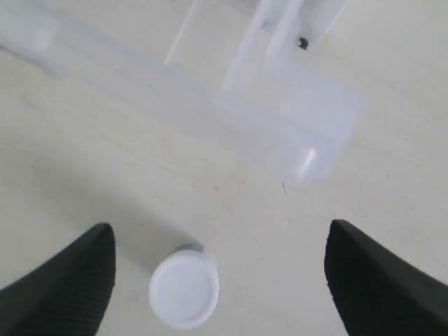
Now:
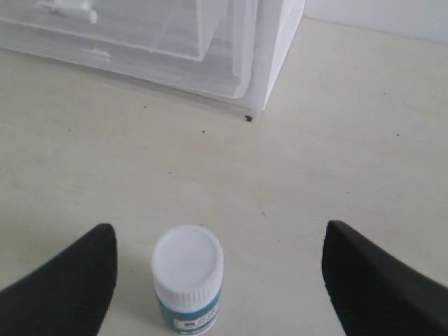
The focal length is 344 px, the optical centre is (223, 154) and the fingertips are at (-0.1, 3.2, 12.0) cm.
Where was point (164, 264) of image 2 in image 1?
[159, 296]
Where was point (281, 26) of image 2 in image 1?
out of view
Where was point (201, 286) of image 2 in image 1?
[195, 321]
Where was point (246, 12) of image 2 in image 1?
out of view
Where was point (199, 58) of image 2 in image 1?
out of view
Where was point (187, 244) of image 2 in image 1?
[184, 277]
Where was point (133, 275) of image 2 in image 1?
[144, 228]
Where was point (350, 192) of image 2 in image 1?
[387, 177]
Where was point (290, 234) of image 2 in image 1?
[304, 215]
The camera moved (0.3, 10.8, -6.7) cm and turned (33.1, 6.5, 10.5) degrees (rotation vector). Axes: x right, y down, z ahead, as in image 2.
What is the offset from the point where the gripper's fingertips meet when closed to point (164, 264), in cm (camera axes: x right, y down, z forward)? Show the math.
Match in image 1: (159, 296)
Lens distortion: small
Without the rotation = (159, 296) rotated by (-33.1, -6.5, -10.5) degrees = (133, 695)
Parallax in y = 695 - 264 = 431 px
Pixels from centre = 695 - 154 = 541 px
Depth = (focal length · move down - pixels from centre · move ahead) / parallax = (344 · 10.8 - 541 · (-6.7)) / 431 = (3715.2 - (-3624.7)) / 431 = 7339.9 / 431 = 17.0 cm
Right of the camera = (x - centre x) · depth / focal length = (164 - 223) · 17.0 / 344 = -2.9 cm
Down from the camera = (y - centre y) · depth / focal length = (264 - 154) · 17.0 / 344 = 5.4 cm
From the fingertips = (right, down, depth) - fingertips = (-2.9, 5.4, 17.0) - (-0.1, 3.2, 12.0) = (-2.8, 2.2, 5.0) cm
Between the fingers? no
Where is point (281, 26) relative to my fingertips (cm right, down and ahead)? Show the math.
Match in image 1: out of view, so can't triangulate
Depth ≈ 30.3 cm
Right of the camera ≈ 5.1 cm
Down from the camera ≈ -11.1 cm
From the fingertips = (right, down, depth) - fingertips = (5.1, -11.1, 30.3) - (-0.1, 3.2, 12.0) = (5.2, -14.3, 18.3) cm
Between the fingers? no
